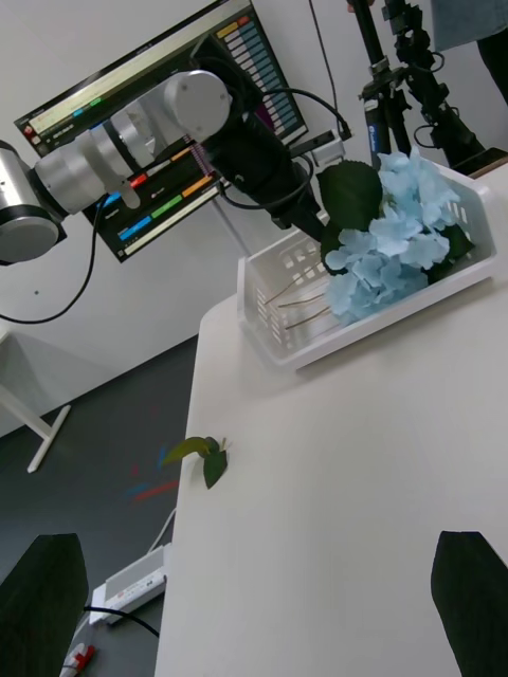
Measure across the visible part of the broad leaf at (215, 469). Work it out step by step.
Physical size ≈ 2.9 cm
Opposite edges: (203, 469), (224, 469)
Size in the image = 224 − 203 = 21 px
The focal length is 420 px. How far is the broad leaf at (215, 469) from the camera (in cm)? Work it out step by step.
Depth = focal length × physical size / size in the image = 420 × 2.9 / 21 = 58.0 cm
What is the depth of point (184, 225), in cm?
236.3
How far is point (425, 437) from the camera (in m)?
0.432
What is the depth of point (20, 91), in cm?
188.1
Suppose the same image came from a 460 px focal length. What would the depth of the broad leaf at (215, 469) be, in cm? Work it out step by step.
Depth = focal length × physical size / size in the image = 460 × 2.9 / 21 = 63.5 cm
